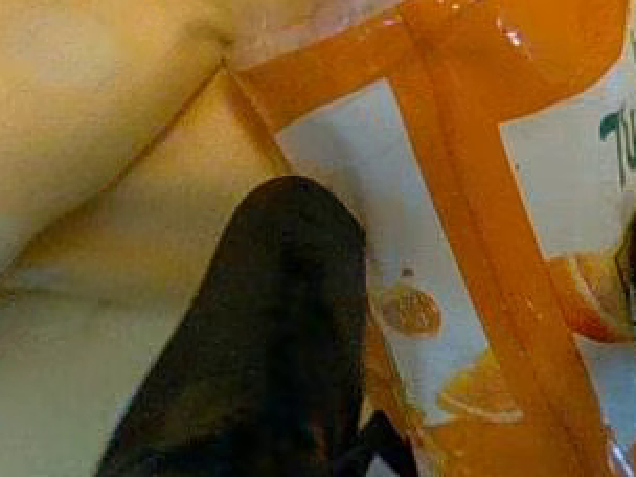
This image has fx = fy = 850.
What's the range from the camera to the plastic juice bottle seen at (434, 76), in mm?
approximately 85 mm
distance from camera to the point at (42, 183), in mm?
approximately 95 mm
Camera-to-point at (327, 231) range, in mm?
approximately 91 mm
